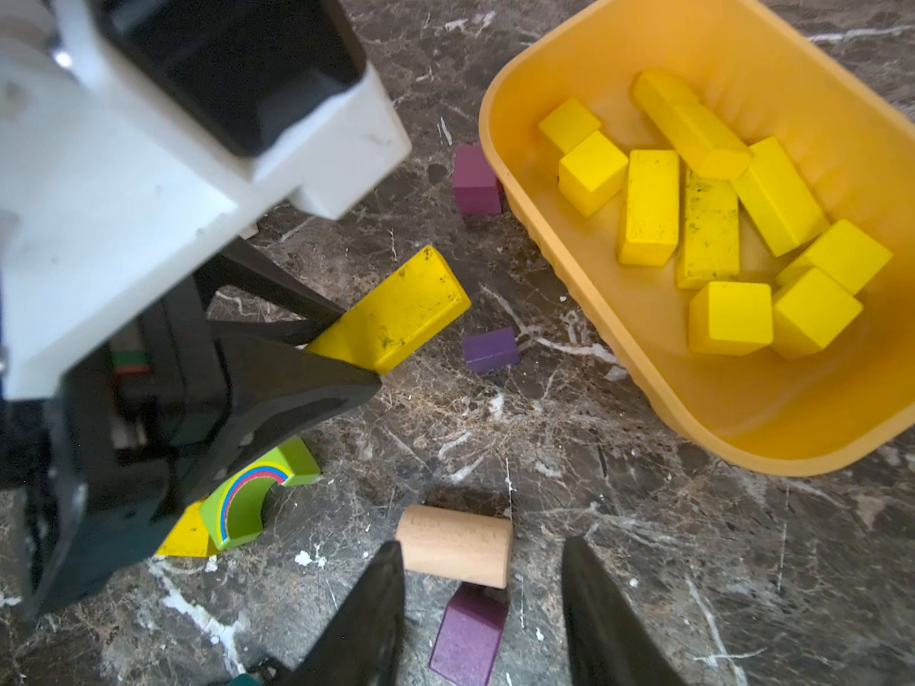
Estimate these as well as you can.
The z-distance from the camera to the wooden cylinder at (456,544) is 0.197m.
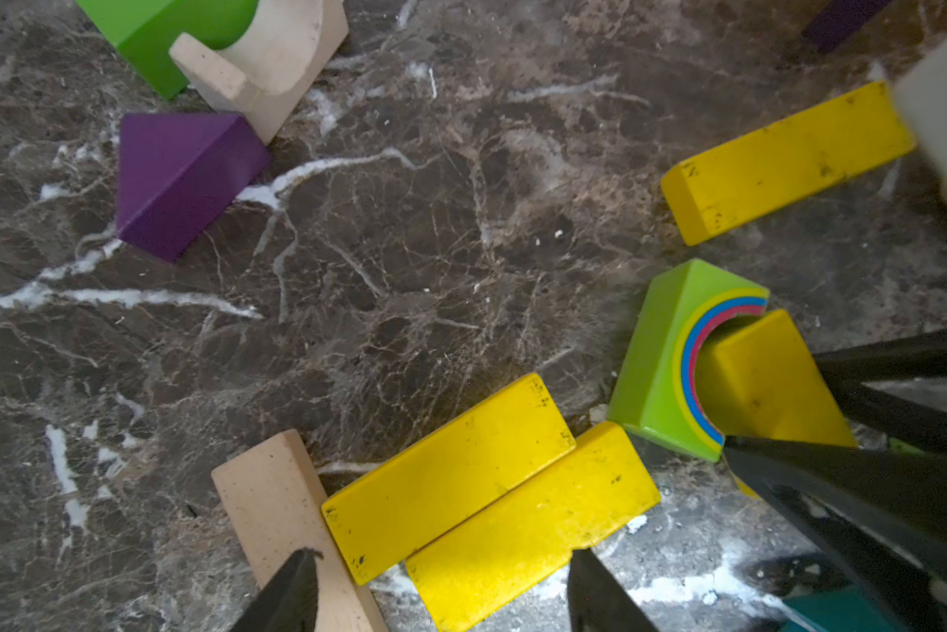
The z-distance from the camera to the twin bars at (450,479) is 0.144m.
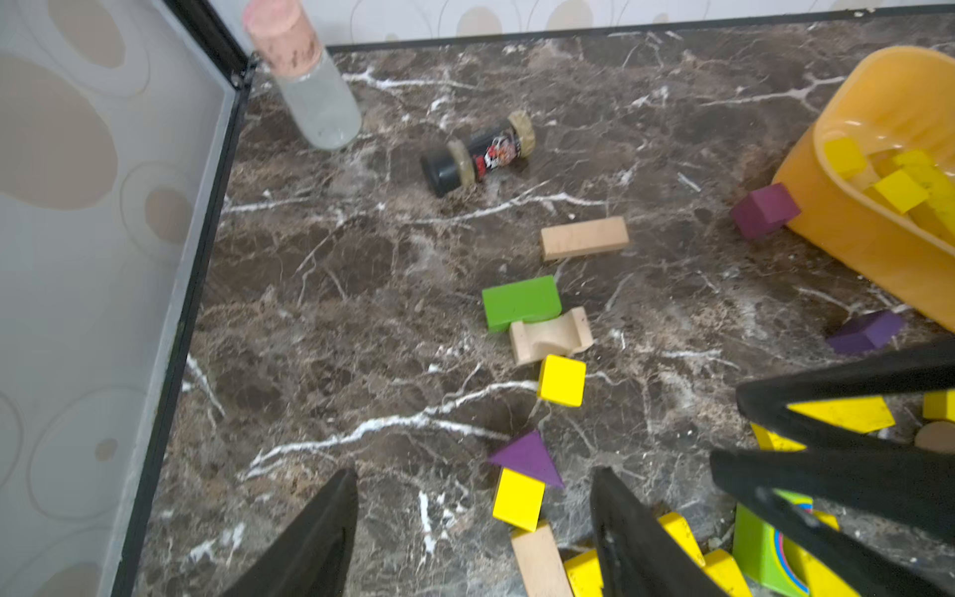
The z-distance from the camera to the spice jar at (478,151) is 0.307m.
